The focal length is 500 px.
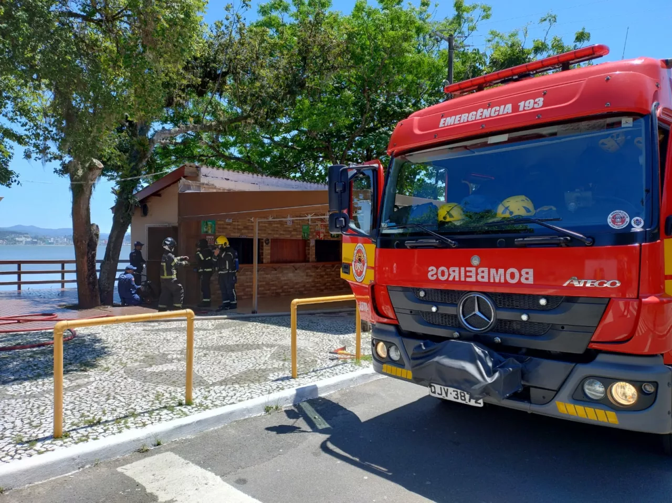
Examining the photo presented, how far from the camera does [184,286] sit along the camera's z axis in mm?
13227

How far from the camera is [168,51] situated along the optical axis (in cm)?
864

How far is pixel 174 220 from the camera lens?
13.7 meters

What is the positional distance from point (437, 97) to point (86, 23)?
12363mm

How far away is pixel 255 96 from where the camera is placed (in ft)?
49.7

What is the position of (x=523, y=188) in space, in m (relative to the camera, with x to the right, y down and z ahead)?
(1.44, -0.48, 3.83)

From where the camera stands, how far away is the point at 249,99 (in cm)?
1516

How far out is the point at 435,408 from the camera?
5.37 metres

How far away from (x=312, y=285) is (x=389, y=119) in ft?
21.5

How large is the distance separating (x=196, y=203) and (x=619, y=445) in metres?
10.6

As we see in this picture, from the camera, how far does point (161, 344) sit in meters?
8.14

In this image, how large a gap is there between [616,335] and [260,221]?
12039 mm

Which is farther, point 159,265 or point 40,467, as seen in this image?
point 159,265

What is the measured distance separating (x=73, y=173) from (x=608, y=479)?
11414 mm

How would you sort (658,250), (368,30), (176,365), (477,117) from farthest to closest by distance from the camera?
(368,30) > (176,365) > (477,117) > (658,250)

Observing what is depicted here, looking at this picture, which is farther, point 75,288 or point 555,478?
point 75,288

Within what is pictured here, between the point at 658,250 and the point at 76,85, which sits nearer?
the point at 658,250

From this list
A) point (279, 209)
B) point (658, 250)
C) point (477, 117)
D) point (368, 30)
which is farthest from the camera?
point (368, 30)

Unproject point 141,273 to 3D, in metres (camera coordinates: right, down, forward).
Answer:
(-5.37, 0.60, 13.83)

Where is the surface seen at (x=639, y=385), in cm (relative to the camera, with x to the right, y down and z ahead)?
(193, 85, 319)

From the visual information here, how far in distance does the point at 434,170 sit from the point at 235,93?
12.1 meters

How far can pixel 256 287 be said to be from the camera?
39.3 ft

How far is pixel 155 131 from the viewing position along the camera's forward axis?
13.6 m
